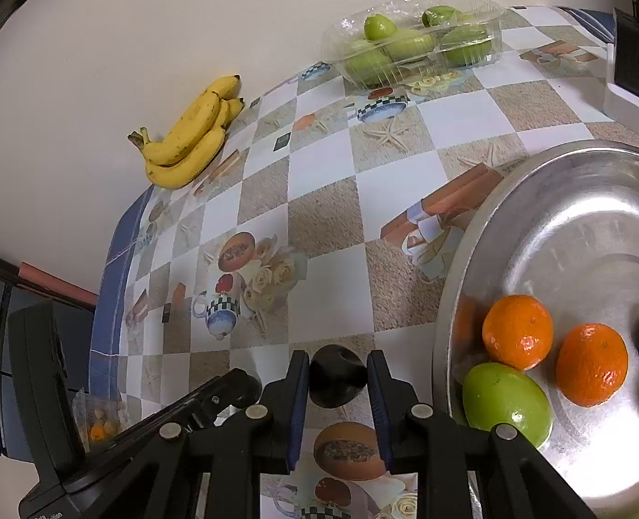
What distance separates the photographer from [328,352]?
11.9cm

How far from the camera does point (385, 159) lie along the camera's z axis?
208mm

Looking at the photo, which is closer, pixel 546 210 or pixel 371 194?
pixel 546 210

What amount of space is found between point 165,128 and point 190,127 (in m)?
0.143

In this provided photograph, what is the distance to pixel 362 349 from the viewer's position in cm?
16.7

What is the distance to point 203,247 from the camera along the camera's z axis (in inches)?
12.05

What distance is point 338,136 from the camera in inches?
9.75

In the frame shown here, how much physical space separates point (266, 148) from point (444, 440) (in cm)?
31.9

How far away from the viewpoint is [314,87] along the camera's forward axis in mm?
317

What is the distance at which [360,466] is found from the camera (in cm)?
13.7

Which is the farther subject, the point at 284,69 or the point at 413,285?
the point at 284,69

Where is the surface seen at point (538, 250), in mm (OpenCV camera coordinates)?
(124, -8, 125)

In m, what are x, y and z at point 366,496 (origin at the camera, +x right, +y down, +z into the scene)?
(0.027, 0.143, 0.125)

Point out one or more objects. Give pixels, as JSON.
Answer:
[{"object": "metal tray", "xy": [589, 228]}, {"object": "white stand", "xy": [628, 109]}]

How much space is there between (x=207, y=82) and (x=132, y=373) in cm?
46.2

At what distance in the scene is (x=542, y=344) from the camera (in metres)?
0.092

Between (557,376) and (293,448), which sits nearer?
(293,448)

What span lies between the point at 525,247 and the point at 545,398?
3.27 inches
